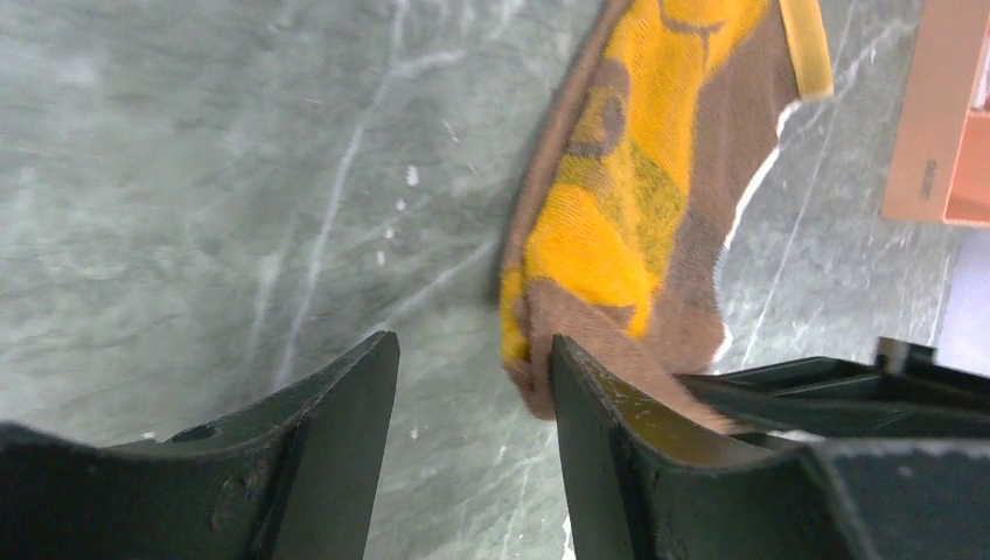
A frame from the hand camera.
The approach depth from the fingertips to the brown towel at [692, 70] is about 0.137 meters.
In the left-right direction, the brown towel is displaced from the claw by 0.095 meters right.
